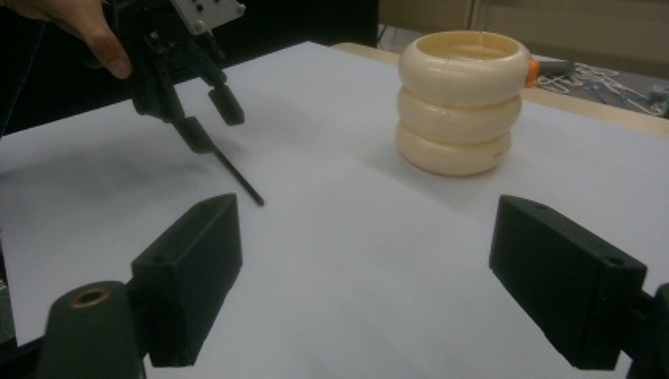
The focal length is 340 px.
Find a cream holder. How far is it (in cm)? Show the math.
Location: (463, 67)
Endpoints: (398, 98), (521, 107)
Span in pixels = √((521 - 398)² + (107 - 98)²) = 123 px
Physical span ≈ 9.5 cm
Depth = focal length · physical span / span in pixels = 340 · 9.5 / 123 = 26.3 cm
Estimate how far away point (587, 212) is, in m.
0.256
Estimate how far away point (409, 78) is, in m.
0.268
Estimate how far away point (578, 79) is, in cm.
169.4
